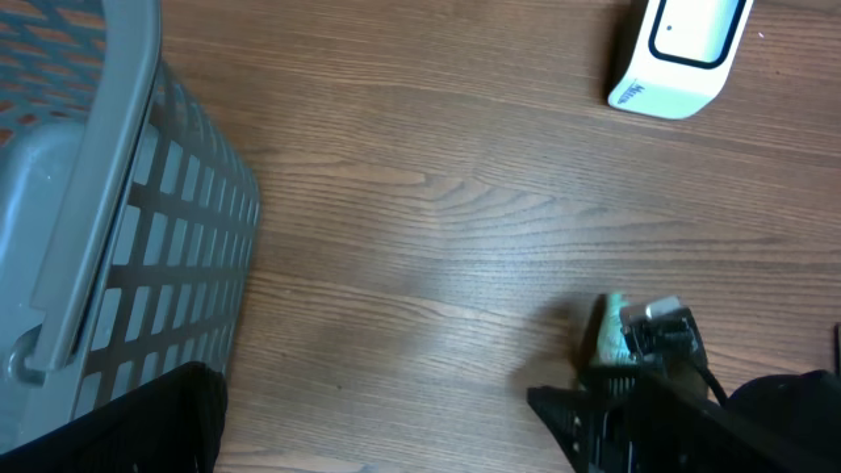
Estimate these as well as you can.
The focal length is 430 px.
Depth-wise, along the approach, the grey basket seen at <112, 287> lies in front of the fingers by 7.6cm.
The side-to-side move that centers the gripper on the grey basket seen at <112, 287> is 12.7cm to the left.
